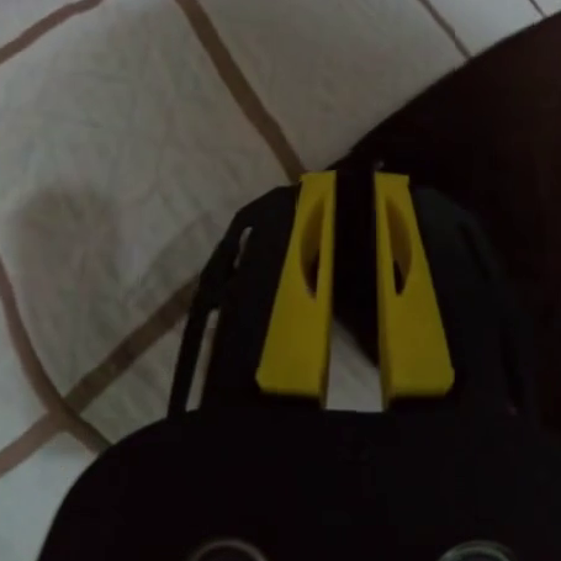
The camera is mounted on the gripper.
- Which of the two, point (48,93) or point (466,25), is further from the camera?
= point (466,25)
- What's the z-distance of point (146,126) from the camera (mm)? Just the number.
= 211
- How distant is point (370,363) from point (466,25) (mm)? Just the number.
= 344
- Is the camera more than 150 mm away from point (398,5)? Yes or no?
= Yes
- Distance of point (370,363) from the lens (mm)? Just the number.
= 251
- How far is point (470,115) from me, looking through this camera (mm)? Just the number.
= 246
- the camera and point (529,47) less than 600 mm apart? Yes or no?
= Yes
